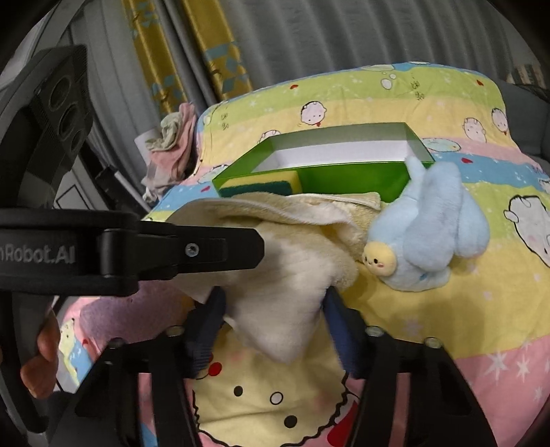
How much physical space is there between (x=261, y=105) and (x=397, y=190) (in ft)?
1.682

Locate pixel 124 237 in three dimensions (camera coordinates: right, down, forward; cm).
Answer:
(-3.9, 0.0, 4.6)

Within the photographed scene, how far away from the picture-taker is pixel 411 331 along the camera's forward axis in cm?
12.1

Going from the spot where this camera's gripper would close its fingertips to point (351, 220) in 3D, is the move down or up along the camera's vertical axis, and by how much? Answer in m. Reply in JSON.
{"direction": "up", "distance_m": 0.047}

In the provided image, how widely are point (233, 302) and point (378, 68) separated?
688 millimetres

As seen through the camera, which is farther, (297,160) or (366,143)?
(297,160)

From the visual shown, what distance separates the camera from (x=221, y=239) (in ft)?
0.293

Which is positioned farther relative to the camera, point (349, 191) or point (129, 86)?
point (129, 86)

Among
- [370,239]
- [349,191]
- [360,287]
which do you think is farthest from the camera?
[349,191]

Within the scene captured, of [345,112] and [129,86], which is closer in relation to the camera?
[345,112]

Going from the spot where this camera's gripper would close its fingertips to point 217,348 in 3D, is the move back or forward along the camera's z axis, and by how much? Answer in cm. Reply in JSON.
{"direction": "forward", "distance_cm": 3.6}

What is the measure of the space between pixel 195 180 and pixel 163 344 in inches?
22.64

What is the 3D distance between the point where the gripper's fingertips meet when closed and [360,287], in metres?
0.086

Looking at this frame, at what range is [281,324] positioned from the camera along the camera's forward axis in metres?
0.112

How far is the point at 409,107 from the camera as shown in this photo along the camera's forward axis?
0.382 metres

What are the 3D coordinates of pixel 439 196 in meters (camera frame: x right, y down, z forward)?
(0.103, -0.024, 0.100)

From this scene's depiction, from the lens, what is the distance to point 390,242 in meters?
0.127

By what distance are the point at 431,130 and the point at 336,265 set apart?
20.27 inches

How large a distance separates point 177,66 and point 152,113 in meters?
0.381

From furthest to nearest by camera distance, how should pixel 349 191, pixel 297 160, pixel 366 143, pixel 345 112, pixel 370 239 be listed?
pixel 345 112, pixel 297 160, pixel 366 143, pixel 349 191, pixel 370 239

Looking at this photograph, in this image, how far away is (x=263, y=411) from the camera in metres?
0.108

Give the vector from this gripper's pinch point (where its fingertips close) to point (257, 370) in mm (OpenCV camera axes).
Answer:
(-13, 67, 10)

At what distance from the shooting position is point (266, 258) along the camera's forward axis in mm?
122

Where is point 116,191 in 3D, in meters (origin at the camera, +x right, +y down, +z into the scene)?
(-1.006, -0.288, 1.075)

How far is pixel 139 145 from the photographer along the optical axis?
969 mm

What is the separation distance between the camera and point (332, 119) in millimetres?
471
